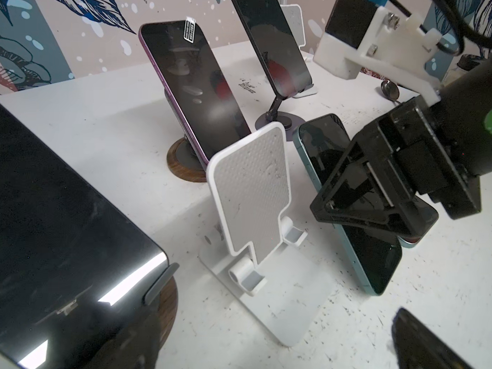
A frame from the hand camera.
Question: The white stand at (252, 181) is the target. Which way does the phone at (369, 258) have to move in the image to reach it, right or left?
Answer: Left.

Question: Is the phone at (369, 258) down or up from the white stand at (252, 181) as it appears in the image?
Answer: Down.

Question: Does forward motion of 20 cm put the gripper's fingertips on the far side of the point level with the phone at (369, 258)? Return a boolean.
Answer: True

